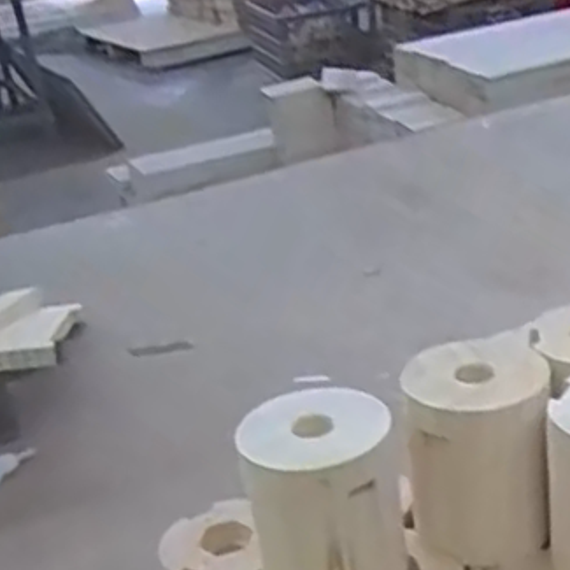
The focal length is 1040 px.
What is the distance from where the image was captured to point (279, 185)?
1.371 m

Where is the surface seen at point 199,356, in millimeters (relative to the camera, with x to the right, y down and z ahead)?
(-85, 72, 1034)

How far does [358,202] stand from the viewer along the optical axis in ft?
4.192

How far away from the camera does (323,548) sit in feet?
1.620

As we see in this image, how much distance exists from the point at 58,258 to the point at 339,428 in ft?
2.540

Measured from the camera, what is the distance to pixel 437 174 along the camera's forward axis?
1332 mm

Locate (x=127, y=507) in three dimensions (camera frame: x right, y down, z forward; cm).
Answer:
(-12.2, 17.3, 80.2)

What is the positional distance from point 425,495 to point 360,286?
0.565 meters

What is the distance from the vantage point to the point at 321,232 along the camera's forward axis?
120.1 cm

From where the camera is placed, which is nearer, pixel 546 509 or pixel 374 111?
pixel 546 509

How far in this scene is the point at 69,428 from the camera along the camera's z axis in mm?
934

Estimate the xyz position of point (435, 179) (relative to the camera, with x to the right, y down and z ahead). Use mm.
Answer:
(191, -133, 1319)

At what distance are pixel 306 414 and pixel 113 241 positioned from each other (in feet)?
2.442

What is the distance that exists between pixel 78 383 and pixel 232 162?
4.144 feet

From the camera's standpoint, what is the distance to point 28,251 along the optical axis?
4.243 feet

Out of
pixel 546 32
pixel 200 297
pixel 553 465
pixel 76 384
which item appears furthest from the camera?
pixel 546 32

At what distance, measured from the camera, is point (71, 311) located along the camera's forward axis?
1049 millimetres

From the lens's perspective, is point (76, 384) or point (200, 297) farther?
point (200, 297)

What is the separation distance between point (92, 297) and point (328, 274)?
0.825 feet

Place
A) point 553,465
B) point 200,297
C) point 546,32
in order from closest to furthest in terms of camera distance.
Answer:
point 553,465 → point 200,297 → point 546,32

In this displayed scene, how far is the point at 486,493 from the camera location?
53.7cm

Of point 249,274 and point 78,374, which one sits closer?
point 78,374

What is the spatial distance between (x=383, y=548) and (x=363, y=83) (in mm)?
1659
